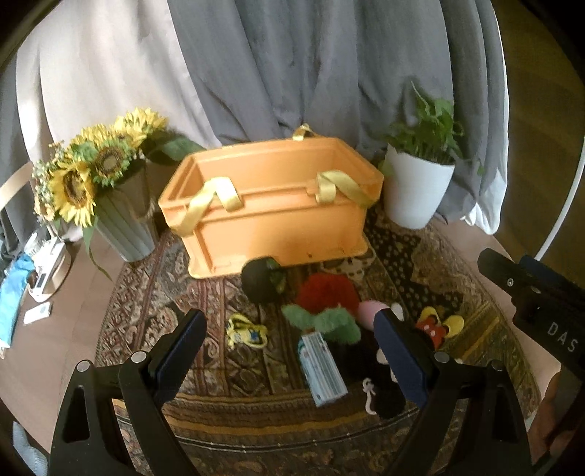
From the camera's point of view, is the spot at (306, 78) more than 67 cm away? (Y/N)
N.
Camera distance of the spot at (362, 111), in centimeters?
44.3 cm.
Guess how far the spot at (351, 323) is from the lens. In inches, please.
8.7 in.
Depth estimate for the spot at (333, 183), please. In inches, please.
9.9 in.
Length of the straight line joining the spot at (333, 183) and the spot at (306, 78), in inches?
10.7 in.
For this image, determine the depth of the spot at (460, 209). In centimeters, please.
39.8 cm.
